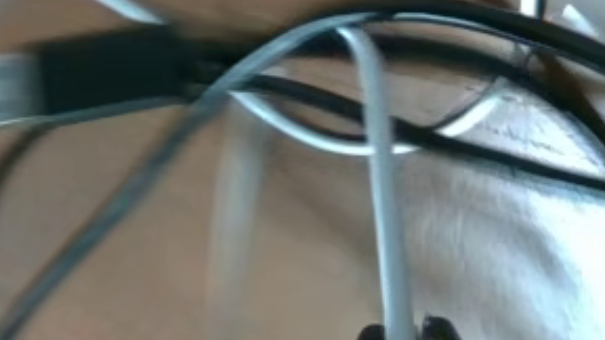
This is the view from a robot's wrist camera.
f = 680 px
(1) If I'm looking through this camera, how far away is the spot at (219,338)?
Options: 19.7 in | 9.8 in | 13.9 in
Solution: 9.8 in
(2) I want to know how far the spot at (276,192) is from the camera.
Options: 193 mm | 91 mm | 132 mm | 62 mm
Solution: 193 mm
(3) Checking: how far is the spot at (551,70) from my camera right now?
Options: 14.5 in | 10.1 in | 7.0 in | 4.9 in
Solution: 4.9 in
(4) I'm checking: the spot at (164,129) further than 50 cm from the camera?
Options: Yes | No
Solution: No
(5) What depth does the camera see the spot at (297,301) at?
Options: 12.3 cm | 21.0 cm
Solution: 21.0 cm
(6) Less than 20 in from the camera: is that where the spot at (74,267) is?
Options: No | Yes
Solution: Yes
